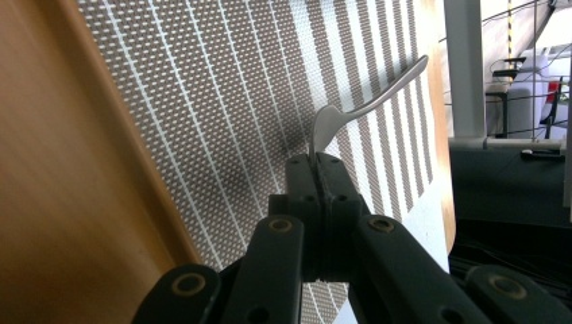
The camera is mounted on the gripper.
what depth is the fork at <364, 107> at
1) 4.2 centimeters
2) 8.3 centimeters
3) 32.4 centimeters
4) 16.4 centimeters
4
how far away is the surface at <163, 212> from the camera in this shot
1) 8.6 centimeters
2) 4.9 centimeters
1
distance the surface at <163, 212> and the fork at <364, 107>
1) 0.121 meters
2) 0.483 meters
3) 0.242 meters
1
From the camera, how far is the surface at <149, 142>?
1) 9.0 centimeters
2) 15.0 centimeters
1
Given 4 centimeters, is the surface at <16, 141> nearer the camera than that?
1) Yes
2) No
2
